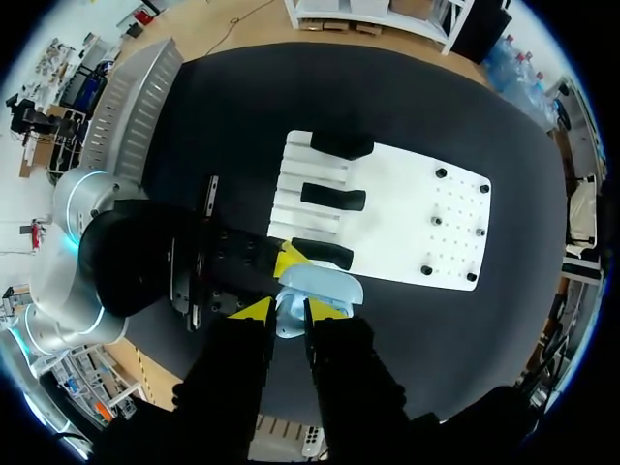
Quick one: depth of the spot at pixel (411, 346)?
Roughly 21.8 cm.
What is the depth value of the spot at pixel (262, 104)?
Roughly 24.9 cm.
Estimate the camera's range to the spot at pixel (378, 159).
Roughly 21.9 cm.
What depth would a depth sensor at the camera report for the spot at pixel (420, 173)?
Roughly 20.9 cm.
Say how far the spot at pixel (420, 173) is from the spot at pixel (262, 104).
Roughly 23.0 cm.
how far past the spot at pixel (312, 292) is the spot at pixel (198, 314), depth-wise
Roughly 4.0 cm.
